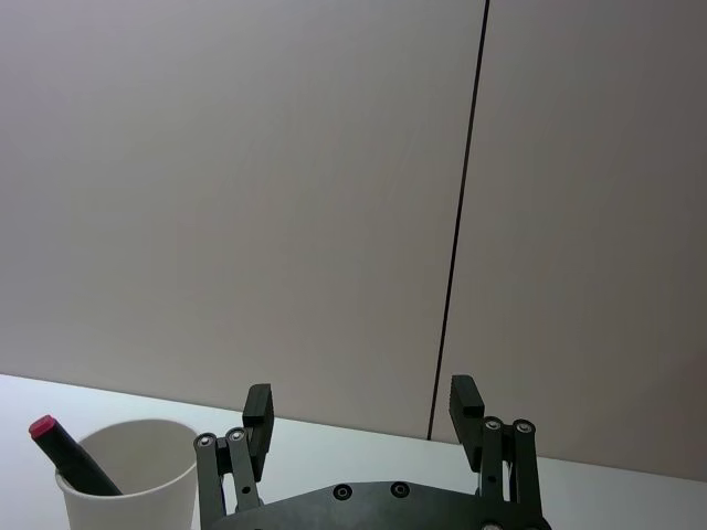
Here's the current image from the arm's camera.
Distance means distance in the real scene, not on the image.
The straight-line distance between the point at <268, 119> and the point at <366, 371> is 30.6 centimetres.
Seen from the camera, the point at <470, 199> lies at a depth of 45.1 centimetres.
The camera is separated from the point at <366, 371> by 51.8 centimetres.
